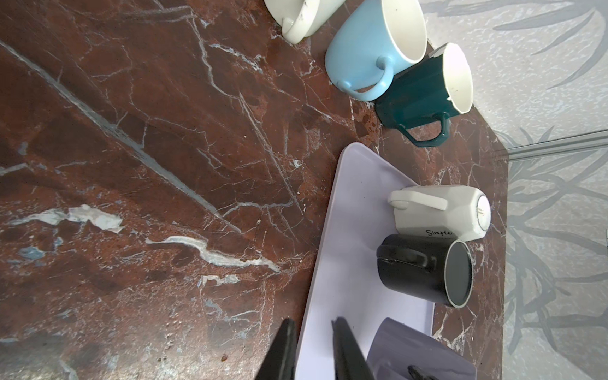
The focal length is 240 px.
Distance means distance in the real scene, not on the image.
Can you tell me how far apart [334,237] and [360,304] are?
9.9 cm

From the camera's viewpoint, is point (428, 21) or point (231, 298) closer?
point (231, 298)

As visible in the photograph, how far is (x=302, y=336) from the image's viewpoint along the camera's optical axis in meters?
0.256

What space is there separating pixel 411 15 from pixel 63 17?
0.323m

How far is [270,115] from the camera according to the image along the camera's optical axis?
27.1 centimetres

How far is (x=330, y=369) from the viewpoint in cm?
28.3

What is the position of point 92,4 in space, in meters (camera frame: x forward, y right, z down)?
(0.193, -0.162, -0.133)

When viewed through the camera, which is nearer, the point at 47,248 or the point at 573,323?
the point at 47,248

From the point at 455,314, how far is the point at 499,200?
0.385 meters

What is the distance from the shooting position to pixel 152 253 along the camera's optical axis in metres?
0.200

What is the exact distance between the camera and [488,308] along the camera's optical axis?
56.7cm

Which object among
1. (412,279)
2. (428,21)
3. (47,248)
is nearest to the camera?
(47,248)

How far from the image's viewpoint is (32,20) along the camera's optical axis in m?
0.175

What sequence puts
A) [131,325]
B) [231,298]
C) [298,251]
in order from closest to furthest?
[131,325] → [231,298] → [298,251]

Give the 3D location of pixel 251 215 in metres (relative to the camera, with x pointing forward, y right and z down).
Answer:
(0.249, -0.054, 0.025)

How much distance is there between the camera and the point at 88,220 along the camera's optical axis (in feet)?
0.592

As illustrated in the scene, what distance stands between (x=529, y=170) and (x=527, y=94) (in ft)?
0.925

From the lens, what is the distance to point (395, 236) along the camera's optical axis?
0.352 m

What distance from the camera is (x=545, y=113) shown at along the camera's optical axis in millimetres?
623

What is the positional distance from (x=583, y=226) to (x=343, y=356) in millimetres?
921

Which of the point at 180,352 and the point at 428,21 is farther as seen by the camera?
the point at 428,21

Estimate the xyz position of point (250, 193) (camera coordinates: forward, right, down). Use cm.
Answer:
(25.0, -5.5, 0.4)

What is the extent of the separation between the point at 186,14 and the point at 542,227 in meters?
0.968
